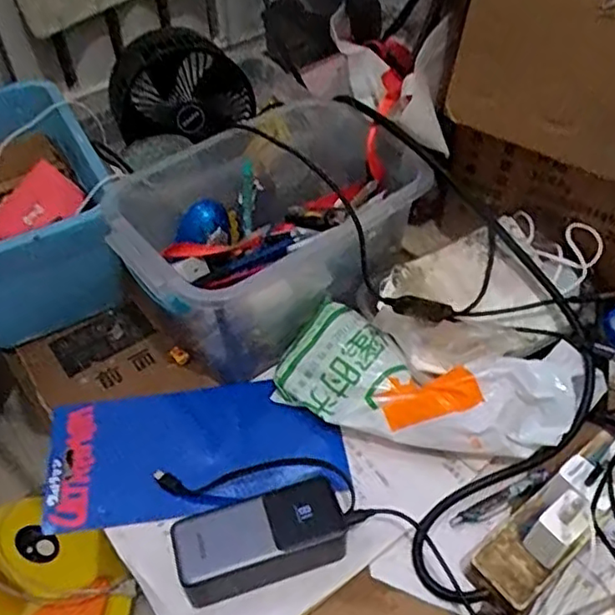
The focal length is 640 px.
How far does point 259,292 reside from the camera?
0.557 meters

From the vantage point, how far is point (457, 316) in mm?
607

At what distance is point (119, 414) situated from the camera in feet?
2.007

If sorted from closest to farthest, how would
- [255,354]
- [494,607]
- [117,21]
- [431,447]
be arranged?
1. [494,607]
2. [431,447]
3. [255,354]
4. [117,21]

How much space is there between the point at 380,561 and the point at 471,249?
0.307 metres

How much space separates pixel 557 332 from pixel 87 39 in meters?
0.880

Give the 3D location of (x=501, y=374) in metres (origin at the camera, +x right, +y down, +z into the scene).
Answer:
(0.166, 0.057, 0.549)

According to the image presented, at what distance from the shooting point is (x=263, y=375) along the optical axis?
62.7 cm

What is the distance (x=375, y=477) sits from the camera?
55.7cm

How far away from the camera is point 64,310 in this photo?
2.483 feet

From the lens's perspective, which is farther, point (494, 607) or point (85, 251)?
point (85, 251)

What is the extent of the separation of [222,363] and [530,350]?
11.40 inches

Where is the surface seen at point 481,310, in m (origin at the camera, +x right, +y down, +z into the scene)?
(0.170, 0.003, 0.625)

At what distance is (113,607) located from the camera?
0.845 metres

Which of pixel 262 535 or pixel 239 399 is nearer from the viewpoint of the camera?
pixel 262 535

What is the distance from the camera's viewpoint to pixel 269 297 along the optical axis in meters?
0.573

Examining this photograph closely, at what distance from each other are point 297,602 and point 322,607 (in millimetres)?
19

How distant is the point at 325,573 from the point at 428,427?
0.476ft

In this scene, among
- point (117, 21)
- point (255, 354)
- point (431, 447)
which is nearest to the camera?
point (431, 447)

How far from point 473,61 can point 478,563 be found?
443 mm

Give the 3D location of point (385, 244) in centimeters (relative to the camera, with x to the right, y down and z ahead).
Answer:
(7.7, -6.2, 63.3)

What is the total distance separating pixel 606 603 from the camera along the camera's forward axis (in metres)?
0.475
